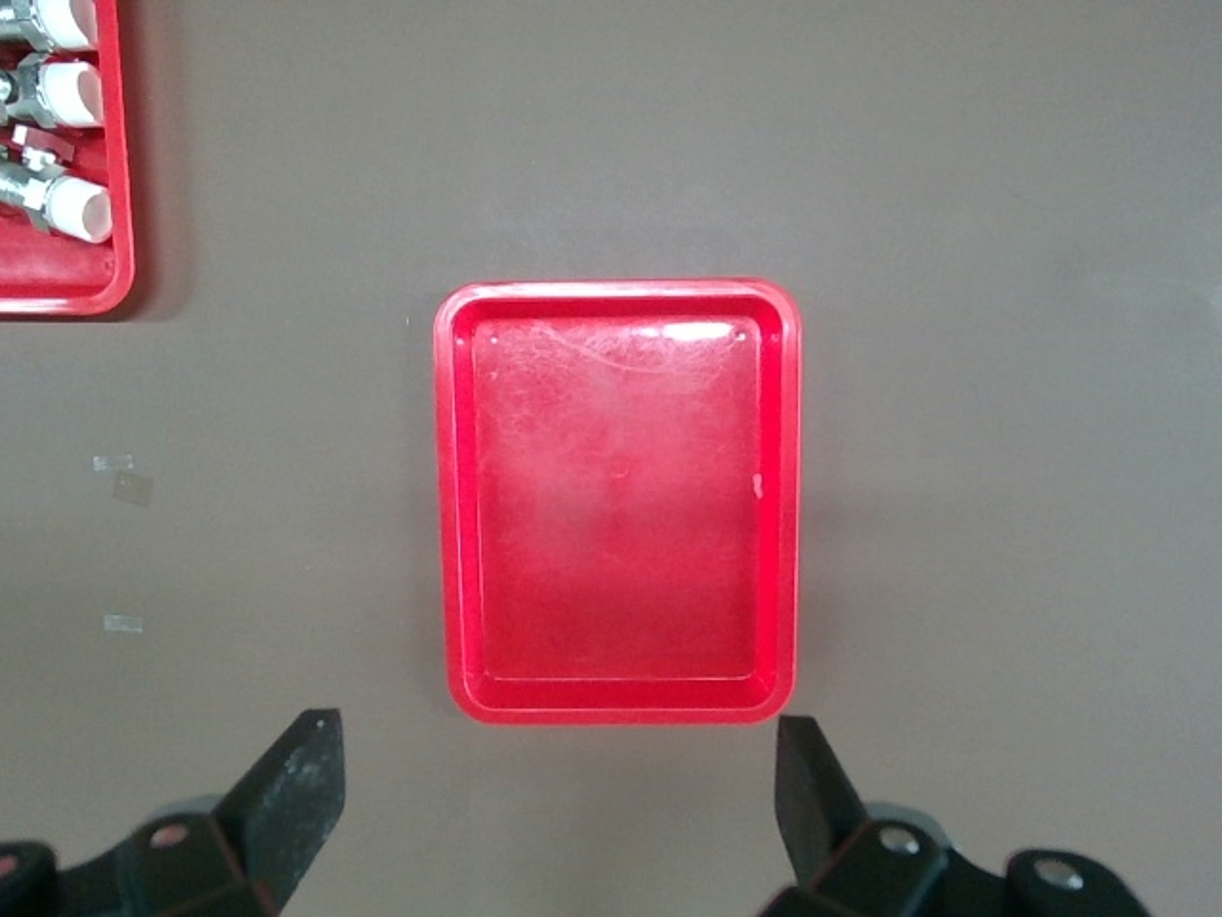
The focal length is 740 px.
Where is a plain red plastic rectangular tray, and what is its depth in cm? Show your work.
Location: (617, 419)
Edge pixels: (616, 282), (621, 722)
Apparent size = √((621 - 616)² + (722 - 282)²) = 440 px
True size ≈ 33.1 cm
Distance = focal length · true size / apparent size = 740 · 33.1 / 440 = 55.7 cm
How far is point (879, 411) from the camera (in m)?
0.564
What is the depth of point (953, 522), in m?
0.573
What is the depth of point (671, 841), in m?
0.609
